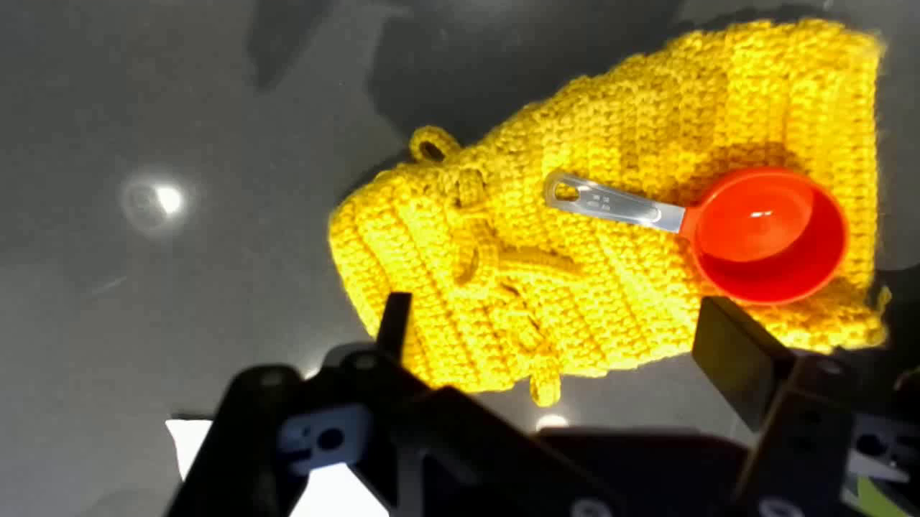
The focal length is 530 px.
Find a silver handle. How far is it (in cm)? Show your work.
Location: (608, 203)
Edges: (544, 186), (680, 224)
Size in the image = sqrt((680 - 544)^2 + (224 - 186)^2) = 141 px
Physical size ≈ 7.1 cm
Depth = focal length * physical size / size in the image = 530 * 7.1 / 141 = 26.7 cm
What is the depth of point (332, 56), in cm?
29.3
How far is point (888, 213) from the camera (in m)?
0.276
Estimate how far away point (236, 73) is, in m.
0.304
